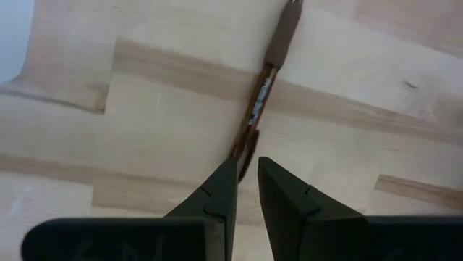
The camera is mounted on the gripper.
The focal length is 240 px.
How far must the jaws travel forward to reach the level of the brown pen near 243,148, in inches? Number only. 1.3
